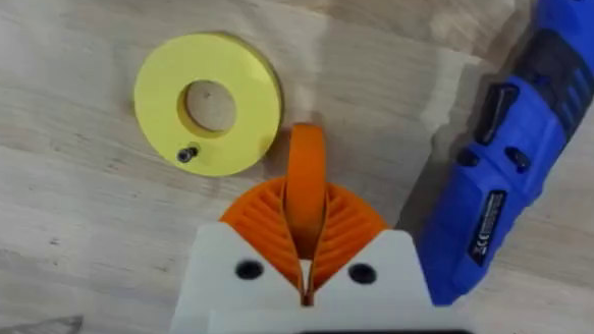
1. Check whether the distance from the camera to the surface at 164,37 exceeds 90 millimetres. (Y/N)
Y
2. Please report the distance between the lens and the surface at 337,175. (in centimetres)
26 centimetres
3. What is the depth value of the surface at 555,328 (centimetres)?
31 centimetres
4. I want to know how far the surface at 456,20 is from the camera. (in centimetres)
22 centimetres
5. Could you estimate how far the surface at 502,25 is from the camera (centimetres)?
22 centimetres
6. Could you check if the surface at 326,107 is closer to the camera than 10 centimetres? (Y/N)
N
